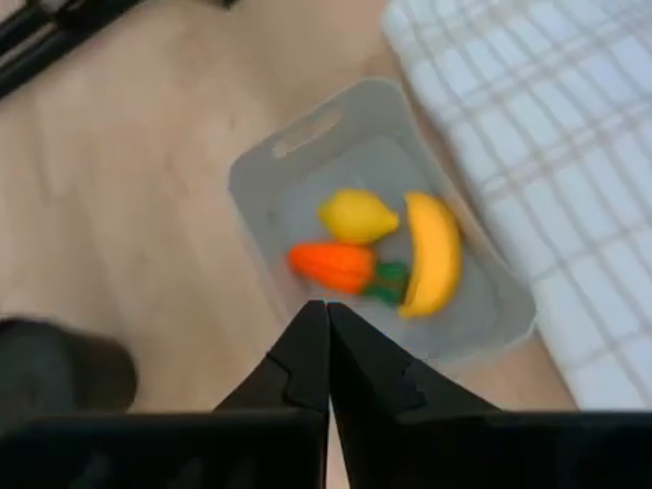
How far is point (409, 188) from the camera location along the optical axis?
0.36m

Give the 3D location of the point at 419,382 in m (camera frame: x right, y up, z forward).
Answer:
(0.014, -0.021, 0.068)

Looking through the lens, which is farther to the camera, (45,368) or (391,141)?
(391,141)

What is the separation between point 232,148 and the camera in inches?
15.96

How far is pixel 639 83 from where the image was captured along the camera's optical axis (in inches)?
12.71

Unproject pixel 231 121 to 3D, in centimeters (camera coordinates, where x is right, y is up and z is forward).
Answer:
(-9.0, 11.6, 41.0)

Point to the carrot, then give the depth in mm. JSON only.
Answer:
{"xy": [336, 265], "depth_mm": 329}

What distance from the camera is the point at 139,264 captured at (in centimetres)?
40.5

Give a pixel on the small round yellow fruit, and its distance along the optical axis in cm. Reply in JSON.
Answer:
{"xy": [359, 215], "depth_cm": 32.9}

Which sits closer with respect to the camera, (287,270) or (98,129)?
(287,270)

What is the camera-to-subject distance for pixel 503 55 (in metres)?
0.35

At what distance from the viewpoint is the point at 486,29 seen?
361mm

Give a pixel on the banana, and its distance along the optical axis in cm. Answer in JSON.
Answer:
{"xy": [433, 254], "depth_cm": 31.7}

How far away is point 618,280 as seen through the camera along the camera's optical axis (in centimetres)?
31.1

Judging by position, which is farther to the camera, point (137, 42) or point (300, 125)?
point (137, 42)

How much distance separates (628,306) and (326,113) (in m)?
0.24

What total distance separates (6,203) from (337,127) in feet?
1.25

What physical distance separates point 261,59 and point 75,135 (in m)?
0.22

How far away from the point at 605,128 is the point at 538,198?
0.211 ft

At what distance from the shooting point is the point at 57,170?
0.45 metres
